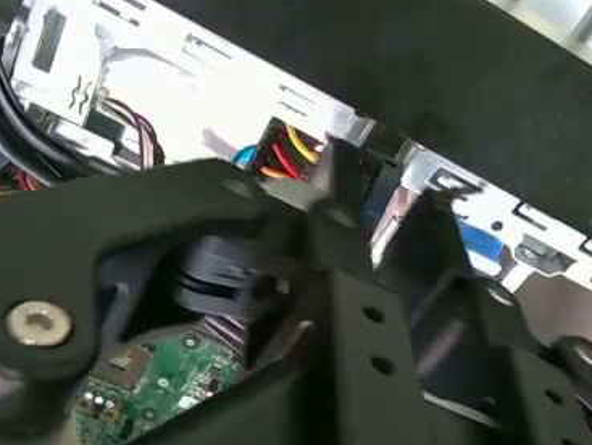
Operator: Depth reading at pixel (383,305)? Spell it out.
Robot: Nine centimetres
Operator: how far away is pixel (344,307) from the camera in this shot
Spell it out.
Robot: Nine centimetres
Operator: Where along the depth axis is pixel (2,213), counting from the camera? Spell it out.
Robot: Eight centimetres
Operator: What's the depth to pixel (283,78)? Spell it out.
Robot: Fifteen centimetres
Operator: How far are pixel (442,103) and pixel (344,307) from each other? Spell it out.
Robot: Eight centimetres
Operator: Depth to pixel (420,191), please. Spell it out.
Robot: Seventeen centimetres
